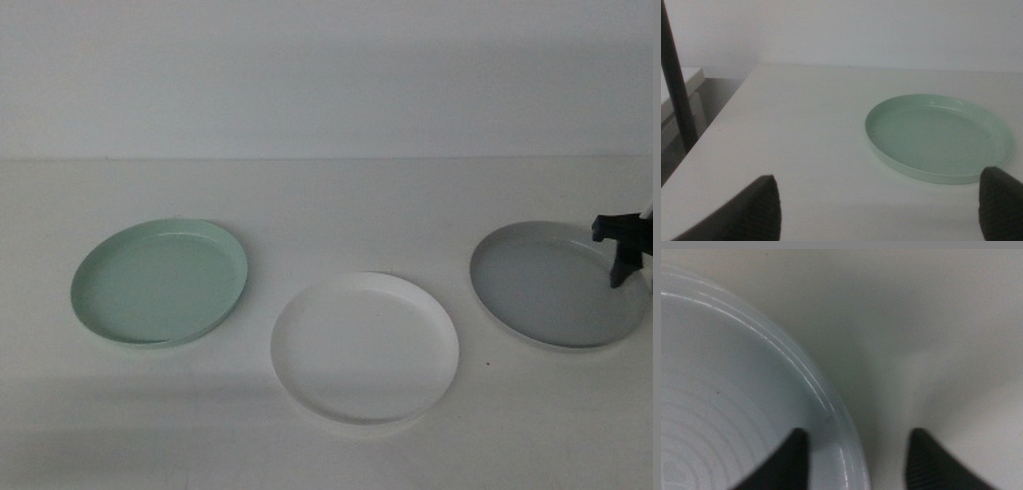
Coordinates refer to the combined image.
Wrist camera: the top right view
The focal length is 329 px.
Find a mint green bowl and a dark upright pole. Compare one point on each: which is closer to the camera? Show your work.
Mint green bowl: pixel (940, 136), depth ≈ 43.0 cm
Dark upright pole: pixel (672, 66), depth ≈ 37.5 cm
Comparison: 37.5 < 43.0
Closer to the camera: dark upright pole
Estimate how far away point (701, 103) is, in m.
0.67
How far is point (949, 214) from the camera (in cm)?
31.7
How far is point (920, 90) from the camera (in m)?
0.56
